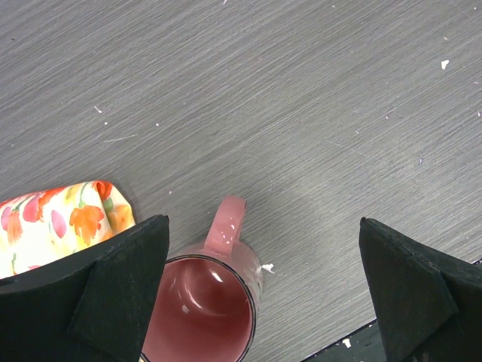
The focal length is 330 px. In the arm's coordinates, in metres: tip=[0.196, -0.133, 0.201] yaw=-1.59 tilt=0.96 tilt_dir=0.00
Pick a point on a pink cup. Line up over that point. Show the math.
Pink cup: pixel (201, 329)
Where the gripper would land: (270, 216)
Offset right in the image ≈ -0.061 m
Offset up in the image ≈ -0.100 m
Image right, in the arm's axes = (cos(yaw), sin(yaw)) = (cos(-1.59), sin(-1.59)) = (-0.019, -1.000)
Image up, in the arm's axes = (-sin(yaw), cos(yaw)) = (1.000, -0.019)
Move = offset right × image right + offset up × image up = -0.061 × (-0.019, -1.000) + (-0.100) × (1.000, -0.019) = (-0.099, 0.063) m
Goal = tip + move = (0.196, -0.133) + (-0.099, 0.063) = (0.097, -0.070) m
Distance to move = √((-0.099)² + 0.063²) = 0.117 m
Lined up already (within 0.02 m)? 0.117 ≥ 0.02, so no
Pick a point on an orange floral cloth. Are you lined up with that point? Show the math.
Orange floral cloth: pixel (50, 222)
Where the gripper would land: (270, 216)
Offset right in the image ≈ -0.202 m
Offset up in the image ≈ -0.006 m
Image right, in the arm's axes = (cos(yaw), sin(yaw)) = (cos(-1.59), sin(-1.59)) = (-0.019, -1.000)
Image up, in the arm's axes = (-sin(yaw), cos(yaw)) = (1.000, -0.019)
Move = offset right × image right + offset up × image up = -0.202 × (-0.019, -1.000) + (-0.006) × (1.000, -0.019) = (-0.002, 0.202) m
Goal = tip + move = (0.196, -0.133) + (-0.002, 0.202) = (0.194, 0.069) m
Distance to move = √((-0.002)² + 0.202²) = 0.202 m
Lined up (within 0.02 m)? 0.202 ≥ 0.02, so no
